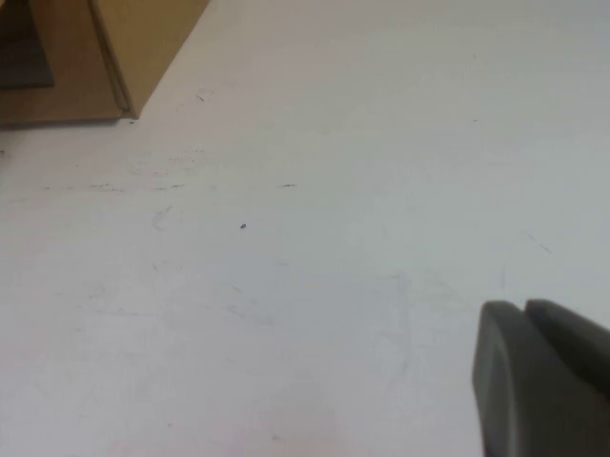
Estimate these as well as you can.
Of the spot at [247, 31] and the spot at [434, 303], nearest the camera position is the spot at [434, 303].
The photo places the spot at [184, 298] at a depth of 0.30 m.
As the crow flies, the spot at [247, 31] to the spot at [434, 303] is 0.38 m.
